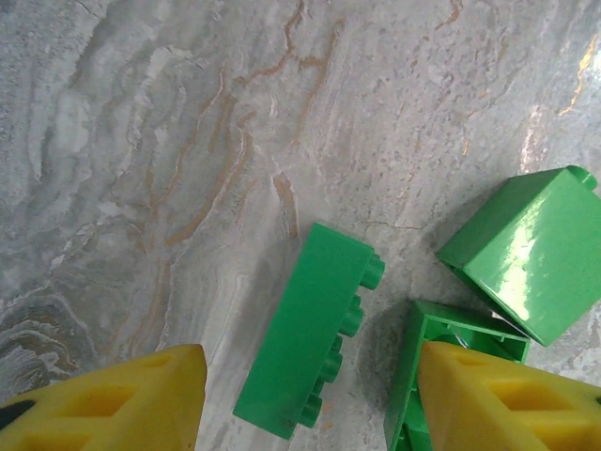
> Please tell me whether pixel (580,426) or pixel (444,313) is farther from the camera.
Pixel (444,313)
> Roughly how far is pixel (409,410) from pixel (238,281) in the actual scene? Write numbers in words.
Three inches
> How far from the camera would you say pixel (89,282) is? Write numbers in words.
Six inches
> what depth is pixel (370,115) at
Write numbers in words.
Five inches
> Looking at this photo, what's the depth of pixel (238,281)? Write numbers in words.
Six inches
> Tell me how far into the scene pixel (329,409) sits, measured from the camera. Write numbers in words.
Five inches
